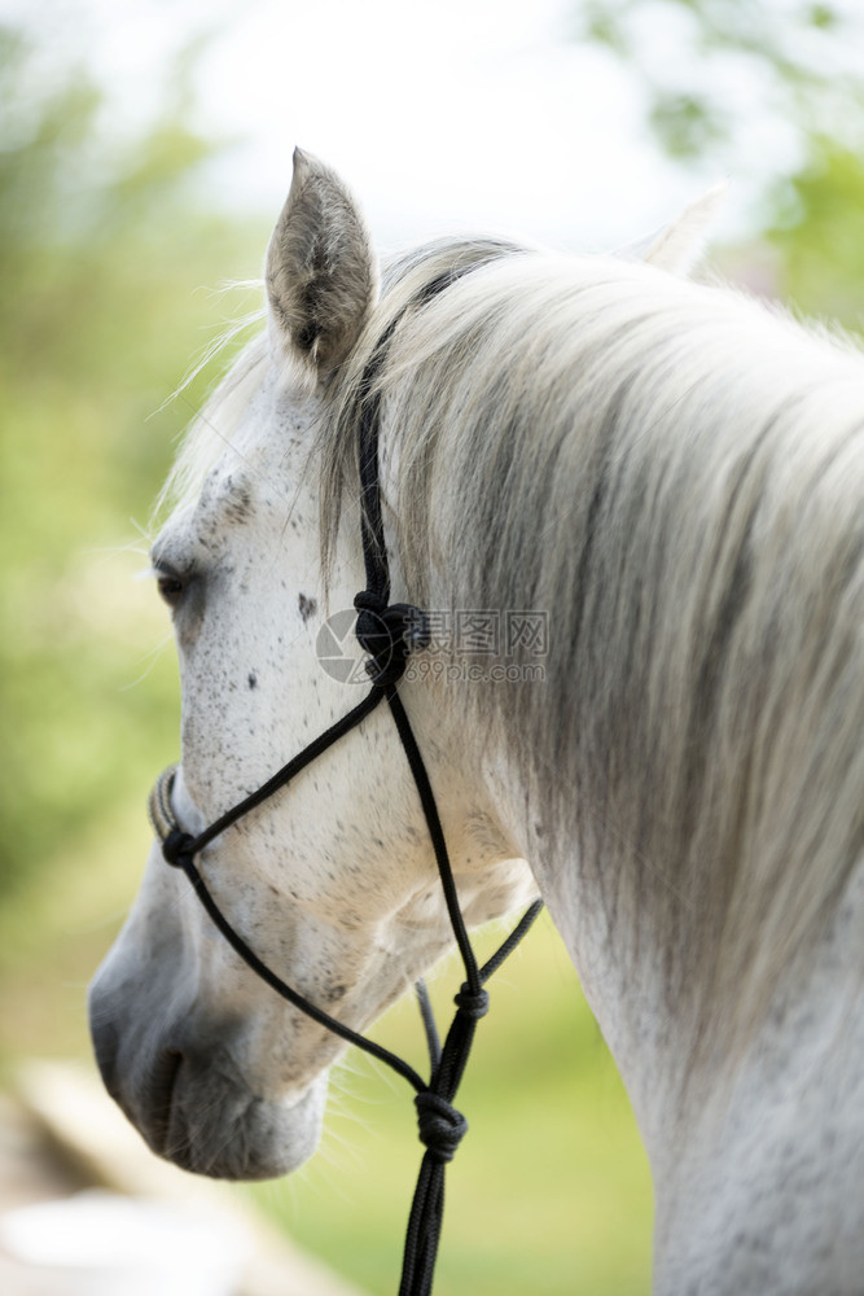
Jaw opening for the rope knot at 389,635? No need to be exact. Answer: Width-wise, the rope knot at 389,635 comes in at 5 cm.
Estimate the camera's range to the rope knot at 389,635. No need to be exact. Answer: Measured from the camera, the rope knot at 389,635 is 104 cm away.
